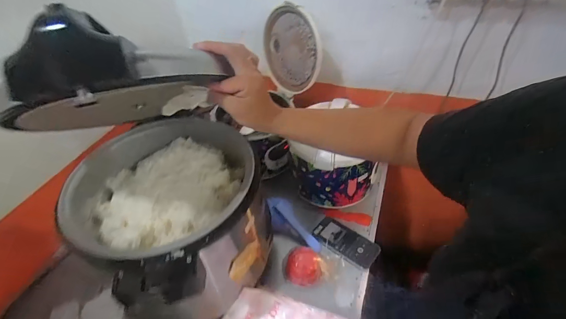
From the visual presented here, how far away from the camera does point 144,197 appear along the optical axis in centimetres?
60.6

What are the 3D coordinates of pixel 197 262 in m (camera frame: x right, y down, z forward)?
(-0.133, 0.161, 0.477)

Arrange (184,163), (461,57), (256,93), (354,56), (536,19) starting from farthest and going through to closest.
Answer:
(354,56)
(461,57)
(536,19)
(184,163)
(256,93)

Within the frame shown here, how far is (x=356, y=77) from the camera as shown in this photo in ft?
3.451

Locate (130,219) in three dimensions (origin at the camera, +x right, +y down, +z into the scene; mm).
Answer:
(-283, 112, 567)

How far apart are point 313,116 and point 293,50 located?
1.682ft

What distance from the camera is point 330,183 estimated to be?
0.797 meters

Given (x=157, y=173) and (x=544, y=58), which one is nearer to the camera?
(x=157, y=173)

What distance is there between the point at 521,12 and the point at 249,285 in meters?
0.901

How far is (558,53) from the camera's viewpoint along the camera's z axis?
0.767 meters

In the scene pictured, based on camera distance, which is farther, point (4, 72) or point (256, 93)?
point (256, 93)

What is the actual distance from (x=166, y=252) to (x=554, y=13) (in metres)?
0.984

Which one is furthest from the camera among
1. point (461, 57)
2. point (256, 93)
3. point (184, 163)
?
point (461, 57)

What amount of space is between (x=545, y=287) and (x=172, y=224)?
54.8cm

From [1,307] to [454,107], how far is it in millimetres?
1325

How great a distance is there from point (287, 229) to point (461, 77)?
0.661 metres

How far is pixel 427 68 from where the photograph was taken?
88.6 cm

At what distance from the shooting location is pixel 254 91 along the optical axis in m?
0.444

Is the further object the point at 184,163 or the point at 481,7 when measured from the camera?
the point at 481,7

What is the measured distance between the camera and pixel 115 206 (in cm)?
59.8

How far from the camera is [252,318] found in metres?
0.665

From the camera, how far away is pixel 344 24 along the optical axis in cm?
86.9

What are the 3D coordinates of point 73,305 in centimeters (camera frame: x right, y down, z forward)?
(-49.5, 34.4, 72.3)
